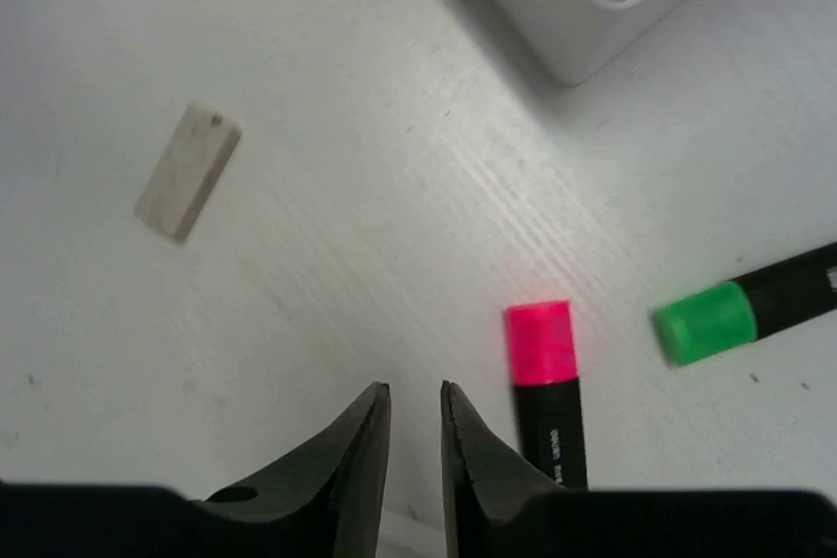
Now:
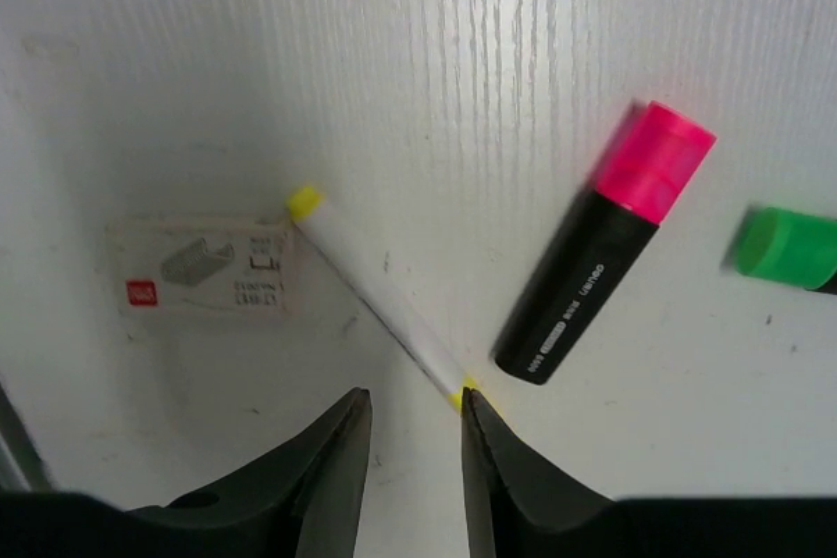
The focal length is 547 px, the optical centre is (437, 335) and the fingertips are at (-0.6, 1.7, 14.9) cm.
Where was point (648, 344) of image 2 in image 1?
[664, 456]
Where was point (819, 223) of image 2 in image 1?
[704, 297]
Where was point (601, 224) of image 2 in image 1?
[537, 403]
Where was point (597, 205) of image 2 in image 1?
[523, 394]
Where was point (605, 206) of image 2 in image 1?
[530, 391]
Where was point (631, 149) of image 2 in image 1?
[519, 344]
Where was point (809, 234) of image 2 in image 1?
[701, 310]
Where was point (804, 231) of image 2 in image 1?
[694, 311]
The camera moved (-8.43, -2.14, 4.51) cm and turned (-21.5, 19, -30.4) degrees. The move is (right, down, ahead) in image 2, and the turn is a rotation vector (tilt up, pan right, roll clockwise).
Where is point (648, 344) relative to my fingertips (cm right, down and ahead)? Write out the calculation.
In image 1: (664, 456)
Lens distortion: small
Without the rotation = (664, 456) rotated by (21.5, -19, 30.4) degrees = (442, 298)
Disparity in x = 442 − 648 = -206 px
Pixels from centre = 442 − 437 = 5 px
Depth = (focal length × move right − pixels from centre × move ahead) / disparity = (547 × (-8.43) − 5 × 4.51) / (-206) = (-4611.21 − 22.55) / (-206) = -4633.76 / (-206) = 22.5 cm
Right of the camera = (x − centre x) × depth / focal length = (648 − 437) × 22.5 / 547 = 8.7 cm
Down from the camera = (y − centre y) × depth / focal length = (344 − 335) × 22.5 / 547 = 0.4 cm
From the fingertips = (right, down, depth) − fingertips = (8.7, 0.4, 22.5) − (-0.6, 1.7, 14.9) = (9.3, -1.3, 7.6) cm
Between the fingers? no
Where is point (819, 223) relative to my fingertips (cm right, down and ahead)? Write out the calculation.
In image 1: (704, 297)
Lens distortion: small
Without the rotation = (704, 297) rotated by (21.5, -19, 30.4) degrees = (554, 193)
Disparity in x = 554 − 819 = -265 px
Pixels from centre = 554 − 437 = 117 px
Depth = (focal length × move right − pixels from centre × move ahead) / disparity = (547 × (-8.43) − 117 × 4.51) / (-265) = (-4611.21 − 527.67) / (-265) = -5138.88 / (-265) = 19.4 cm
Right of the camera ≈ 13.8 cm
Down from the camera ≈ -4.0 cm
From the fingertips = (right, down, depth) − fingertips = (13.8, -4.0, 19.4) − (-0.6, 1.7, 14.9) = (14.4, -5.7, 4.5) cm
Between the fingers? no
